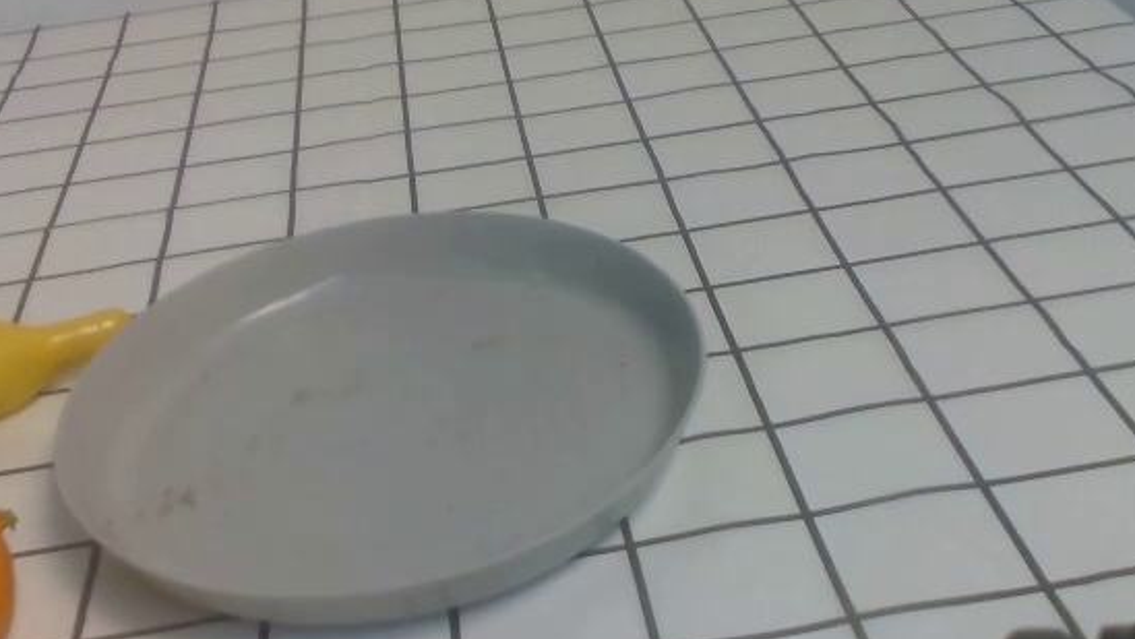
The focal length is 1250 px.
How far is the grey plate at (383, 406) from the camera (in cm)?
36.9
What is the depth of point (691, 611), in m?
0.33
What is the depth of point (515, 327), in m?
0.43
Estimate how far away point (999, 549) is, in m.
0.34
